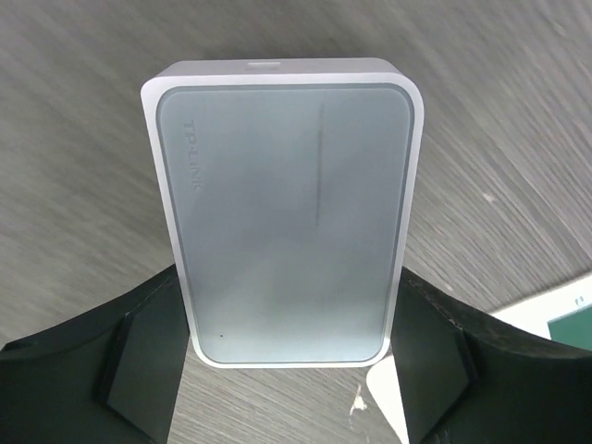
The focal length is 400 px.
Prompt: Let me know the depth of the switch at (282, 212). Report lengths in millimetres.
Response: 112mm

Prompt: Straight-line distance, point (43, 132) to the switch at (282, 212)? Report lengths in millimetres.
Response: 90mm

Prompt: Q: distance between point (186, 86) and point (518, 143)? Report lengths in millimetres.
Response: 125mm

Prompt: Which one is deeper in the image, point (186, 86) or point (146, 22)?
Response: Point (146, 22)

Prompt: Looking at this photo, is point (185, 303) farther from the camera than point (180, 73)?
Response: Yep

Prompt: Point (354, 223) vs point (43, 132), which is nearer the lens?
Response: Point (354, 223)

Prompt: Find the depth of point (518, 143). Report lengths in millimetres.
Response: 152mm

